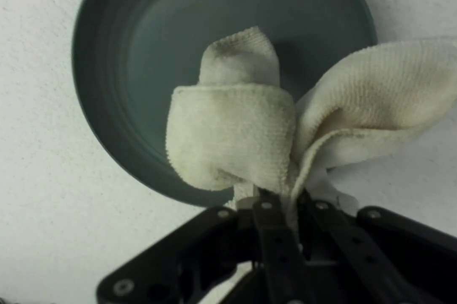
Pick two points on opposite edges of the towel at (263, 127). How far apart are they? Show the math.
True size ≈ 12.4 cm
Opposite edges: (167, 125), (424, 131)
Size in the image = sqrt((424 - 167)^2 + (131 - 125)^2) = 257 px
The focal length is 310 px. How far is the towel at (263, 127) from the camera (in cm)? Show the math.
Distance = focal length * true size / size in the image = 310 * 12.4 / 257 = 15.0 cm
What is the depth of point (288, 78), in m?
0.272
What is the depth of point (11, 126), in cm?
35.4
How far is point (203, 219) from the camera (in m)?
0.117
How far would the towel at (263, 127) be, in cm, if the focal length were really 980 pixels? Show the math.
Distance = focal length * true size / size in the image = 980 * 12.4 / 257 = 47.3 cm
